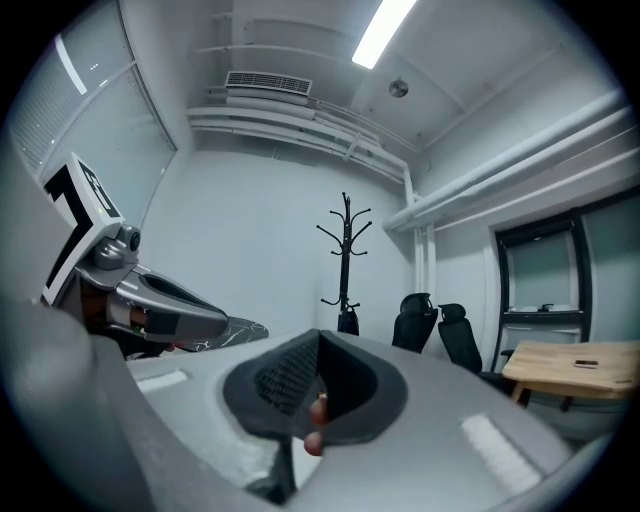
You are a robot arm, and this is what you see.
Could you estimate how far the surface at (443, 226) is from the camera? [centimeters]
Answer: 157.6 cm
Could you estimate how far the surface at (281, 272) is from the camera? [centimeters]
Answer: 153.9 cm
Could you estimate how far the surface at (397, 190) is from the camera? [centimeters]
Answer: 222.9 cm
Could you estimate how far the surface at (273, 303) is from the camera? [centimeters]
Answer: 147.1 cm
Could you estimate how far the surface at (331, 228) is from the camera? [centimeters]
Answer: 177.6 cm
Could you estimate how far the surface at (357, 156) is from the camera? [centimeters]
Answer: 168.3 cm
